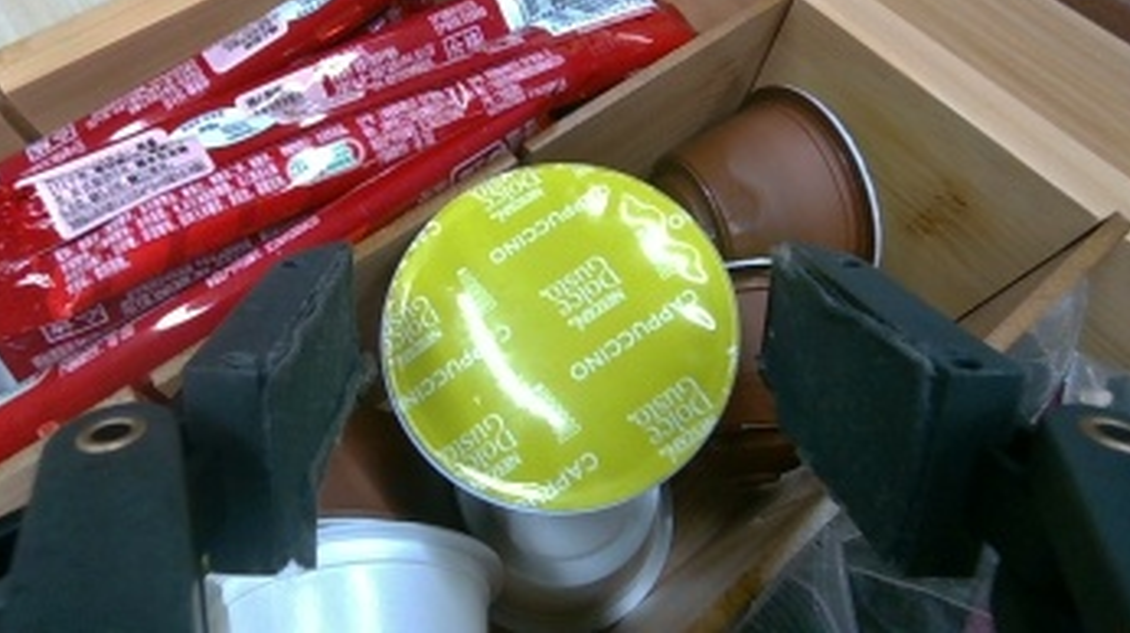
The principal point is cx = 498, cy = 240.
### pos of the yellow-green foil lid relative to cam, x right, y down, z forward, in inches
(0.4, 0.6, 4.1)

